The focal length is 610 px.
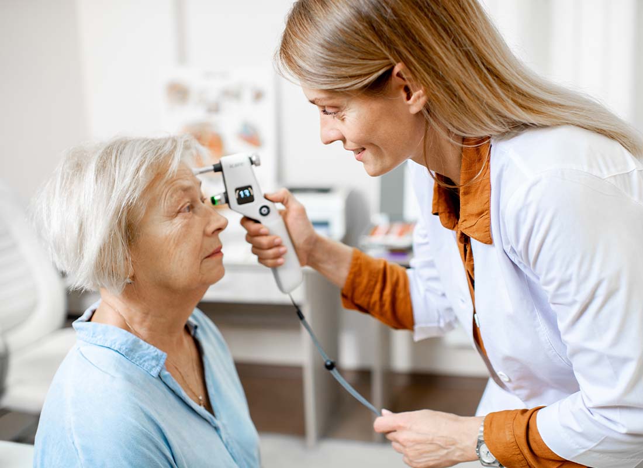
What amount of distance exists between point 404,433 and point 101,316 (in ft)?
1.91

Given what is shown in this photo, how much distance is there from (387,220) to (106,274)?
66.9 inches

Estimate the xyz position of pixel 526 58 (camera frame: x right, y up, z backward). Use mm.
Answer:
(500, 428, -1477)

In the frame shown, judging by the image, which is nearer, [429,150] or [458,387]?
[429,150]

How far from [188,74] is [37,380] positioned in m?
1.48

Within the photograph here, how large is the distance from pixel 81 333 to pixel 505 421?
72 cm

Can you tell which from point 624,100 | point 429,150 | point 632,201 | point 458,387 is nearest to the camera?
point 632,201

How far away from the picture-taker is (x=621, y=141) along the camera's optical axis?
92 centimetres

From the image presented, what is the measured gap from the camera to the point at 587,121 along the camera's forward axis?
2.97ft

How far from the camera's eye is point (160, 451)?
3.20ft

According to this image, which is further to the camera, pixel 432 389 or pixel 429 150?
pixel 432 389

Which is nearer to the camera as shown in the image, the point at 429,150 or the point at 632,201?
the point at 632,201

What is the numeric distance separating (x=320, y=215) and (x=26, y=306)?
44.9 inches

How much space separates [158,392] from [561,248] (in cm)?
70

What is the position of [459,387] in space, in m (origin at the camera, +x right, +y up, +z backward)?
(0.64, -0.71, -2.81)

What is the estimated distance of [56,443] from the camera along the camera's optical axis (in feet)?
3.07

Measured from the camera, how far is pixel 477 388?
278 centimetres

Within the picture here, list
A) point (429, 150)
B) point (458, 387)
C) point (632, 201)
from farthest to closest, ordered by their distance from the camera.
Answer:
1. point (458, 387)
2. point (429, 150)
3. point (632, 201)

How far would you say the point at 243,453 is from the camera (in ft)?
4.07

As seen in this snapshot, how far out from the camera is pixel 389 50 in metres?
0.85

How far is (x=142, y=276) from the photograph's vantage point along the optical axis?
3.62ft

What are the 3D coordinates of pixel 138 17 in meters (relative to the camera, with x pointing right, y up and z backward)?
(-0.83, 0.98, -2.74)

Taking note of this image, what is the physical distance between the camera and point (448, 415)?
1023 mm
